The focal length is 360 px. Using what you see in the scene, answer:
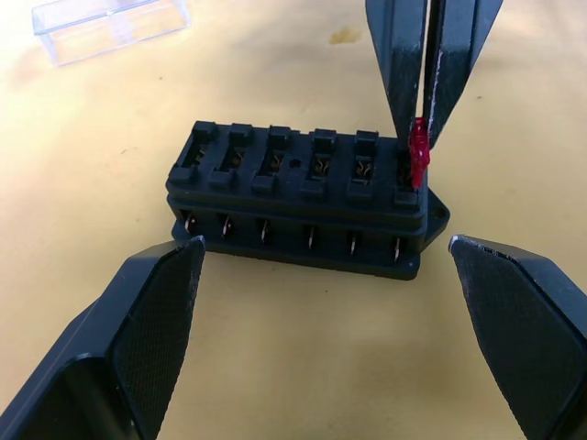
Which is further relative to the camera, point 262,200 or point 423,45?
point 262,200

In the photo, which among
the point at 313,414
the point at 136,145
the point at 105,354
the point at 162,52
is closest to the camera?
the point at 105,354

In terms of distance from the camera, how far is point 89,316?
0.061 meters

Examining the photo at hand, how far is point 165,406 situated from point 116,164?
122mm

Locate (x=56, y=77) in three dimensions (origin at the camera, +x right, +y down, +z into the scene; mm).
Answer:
(-136, -80, 203)

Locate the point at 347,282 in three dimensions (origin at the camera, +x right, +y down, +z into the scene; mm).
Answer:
(18, 22, 124)

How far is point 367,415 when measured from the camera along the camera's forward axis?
3.91 inches

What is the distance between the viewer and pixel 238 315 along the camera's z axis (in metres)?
0.118

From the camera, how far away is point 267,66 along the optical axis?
0.636 feet

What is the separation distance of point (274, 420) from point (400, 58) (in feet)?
0.340

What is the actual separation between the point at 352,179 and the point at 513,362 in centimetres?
6.5

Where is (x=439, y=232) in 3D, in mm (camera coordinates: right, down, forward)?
(52, 5, 130)

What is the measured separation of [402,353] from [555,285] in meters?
0.052

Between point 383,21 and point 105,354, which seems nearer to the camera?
point 105,354

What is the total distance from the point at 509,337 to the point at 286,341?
63 mm

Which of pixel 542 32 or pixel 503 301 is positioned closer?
pixel 503 301

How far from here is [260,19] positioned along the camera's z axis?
221mm

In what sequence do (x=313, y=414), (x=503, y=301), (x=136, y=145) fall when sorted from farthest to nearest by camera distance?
(x=136, y=145) > (x=313, y=414) > (x=503, y=301)

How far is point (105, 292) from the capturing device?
6.6cm

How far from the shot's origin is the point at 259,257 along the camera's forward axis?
0.428ft

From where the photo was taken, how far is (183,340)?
83mm

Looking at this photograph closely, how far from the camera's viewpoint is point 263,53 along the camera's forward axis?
0.658 ft
